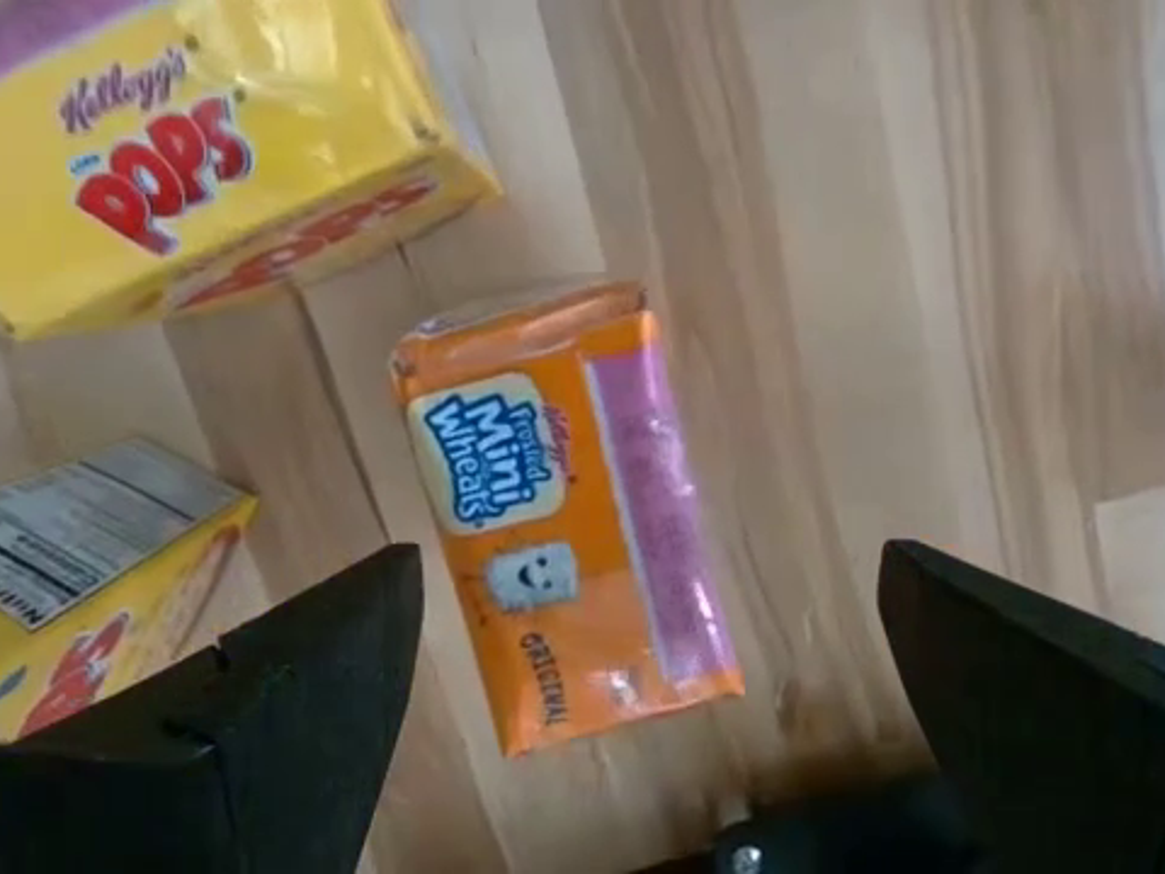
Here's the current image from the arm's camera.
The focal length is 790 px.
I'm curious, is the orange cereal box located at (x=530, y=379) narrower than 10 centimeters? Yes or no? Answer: yes
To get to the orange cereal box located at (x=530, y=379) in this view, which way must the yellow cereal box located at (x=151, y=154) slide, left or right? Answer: right
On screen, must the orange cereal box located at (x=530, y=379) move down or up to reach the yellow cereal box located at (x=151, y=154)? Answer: up
